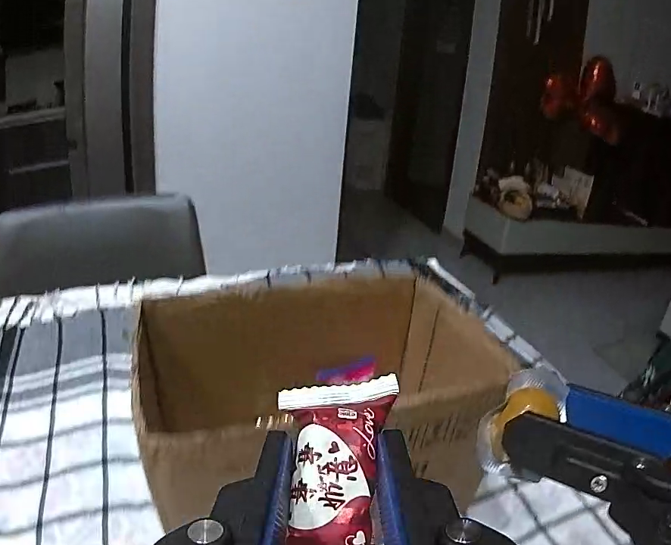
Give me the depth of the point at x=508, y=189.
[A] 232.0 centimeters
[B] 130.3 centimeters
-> A
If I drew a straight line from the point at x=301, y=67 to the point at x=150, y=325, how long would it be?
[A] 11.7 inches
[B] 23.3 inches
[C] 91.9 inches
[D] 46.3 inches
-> D
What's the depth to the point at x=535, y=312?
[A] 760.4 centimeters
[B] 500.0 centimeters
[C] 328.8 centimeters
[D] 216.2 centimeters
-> D
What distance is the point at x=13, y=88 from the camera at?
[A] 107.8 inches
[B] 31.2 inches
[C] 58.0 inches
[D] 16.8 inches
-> A
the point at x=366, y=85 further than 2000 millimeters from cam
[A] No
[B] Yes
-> B
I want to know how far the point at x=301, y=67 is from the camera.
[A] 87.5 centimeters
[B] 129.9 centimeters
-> B
